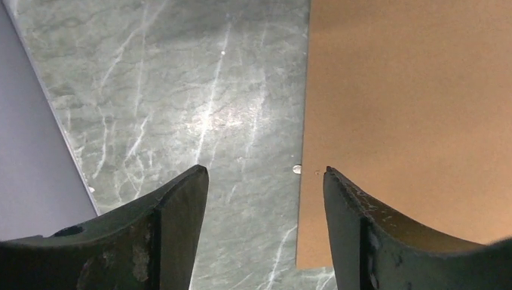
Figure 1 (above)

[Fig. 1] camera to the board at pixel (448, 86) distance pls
25.0 centimeters.

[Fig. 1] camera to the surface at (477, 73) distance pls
Roughly 24.6 centimeters.

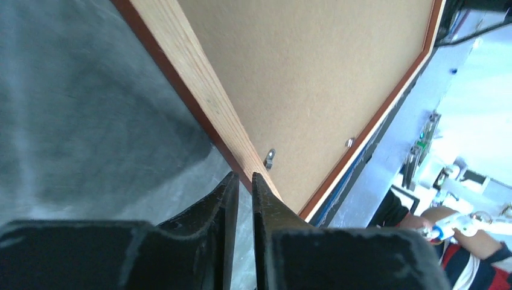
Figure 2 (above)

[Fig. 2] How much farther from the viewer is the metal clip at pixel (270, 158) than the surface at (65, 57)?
Estimated 10.6 centimeters.

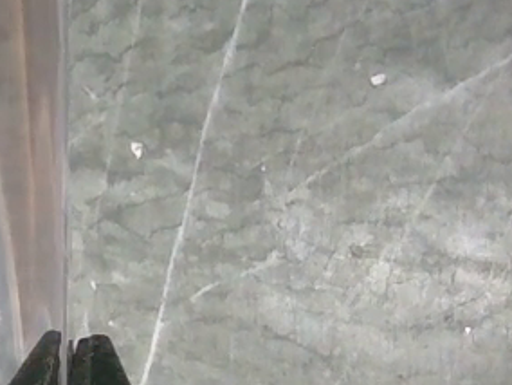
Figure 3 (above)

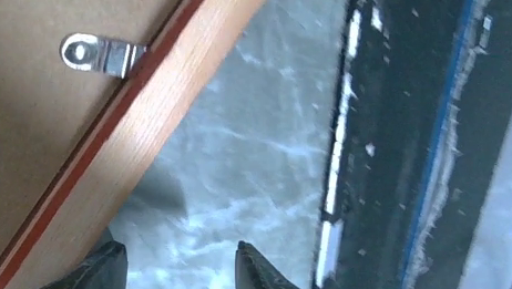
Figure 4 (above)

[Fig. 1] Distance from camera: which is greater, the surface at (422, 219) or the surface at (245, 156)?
The surface at (422, 219).

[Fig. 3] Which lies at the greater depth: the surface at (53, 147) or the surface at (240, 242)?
The farther one is the surface at (53, 147).

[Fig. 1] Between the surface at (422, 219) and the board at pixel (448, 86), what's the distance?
It's about 13.7 centimeters.

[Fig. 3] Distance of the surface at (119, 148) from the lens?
It's roughly 29.3 centimeters from the lens.

